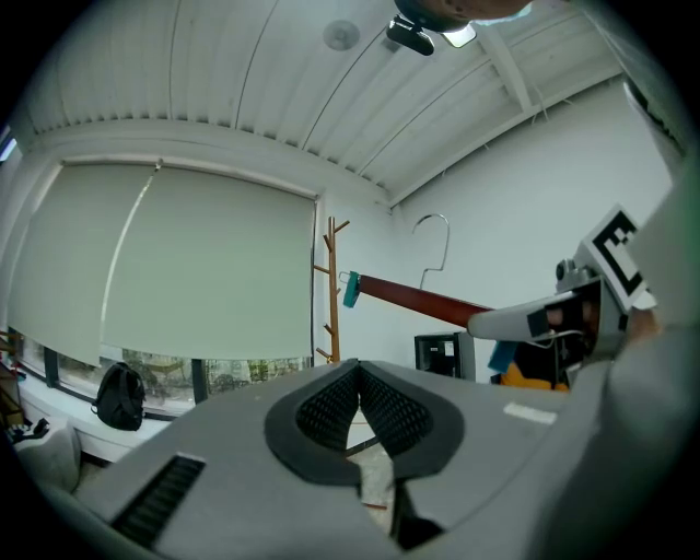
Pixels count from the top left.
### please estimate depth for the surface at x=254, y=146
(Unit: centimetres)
117.6 cm

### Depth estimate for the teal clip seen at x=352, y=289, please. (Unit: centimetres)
27.2 cm

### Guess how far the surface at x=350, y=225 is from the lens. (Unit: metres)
1.685 m

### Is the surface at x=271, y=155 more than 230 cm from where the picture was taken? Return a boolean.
false

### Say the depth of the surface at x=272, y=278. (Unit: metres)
1.312 m

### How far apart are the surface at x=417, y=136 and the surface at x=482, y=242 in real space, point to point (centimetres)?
126.1 cm

